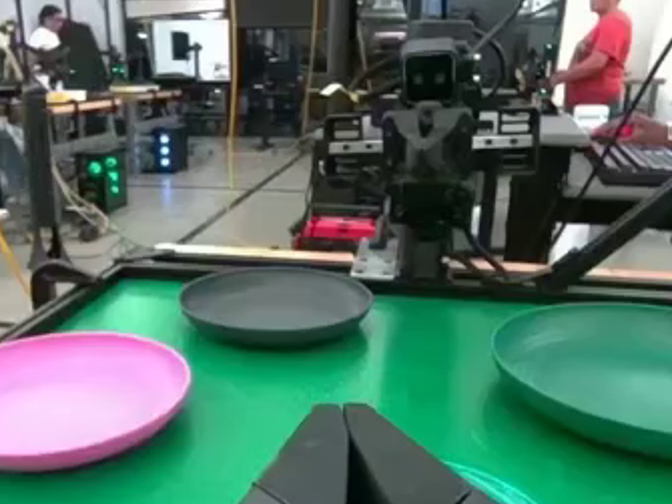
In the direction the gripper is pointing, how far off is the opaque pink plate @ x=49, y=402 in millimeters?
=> 358 mm
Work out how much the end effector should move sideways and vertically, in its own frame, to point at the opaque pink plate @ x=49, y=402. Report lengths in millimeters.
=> 194 mm to the left, then 168 mm down
